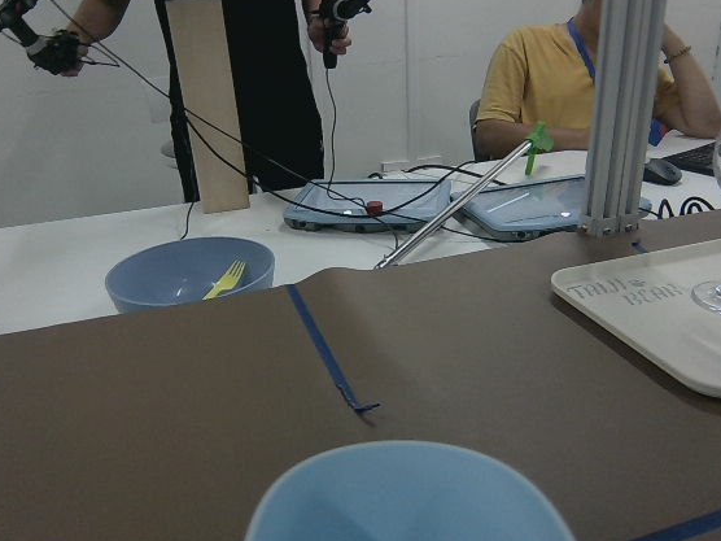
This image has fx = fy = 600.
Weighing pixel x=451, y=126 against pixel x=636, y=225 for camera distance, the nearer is pixel x=636, y=225.
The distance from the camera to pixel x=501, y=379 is 47.7 centimetres.
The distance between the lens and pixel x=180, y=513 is 36.7 centimetres.
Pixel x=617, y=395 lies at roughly 45.2 centimetres from the camera.
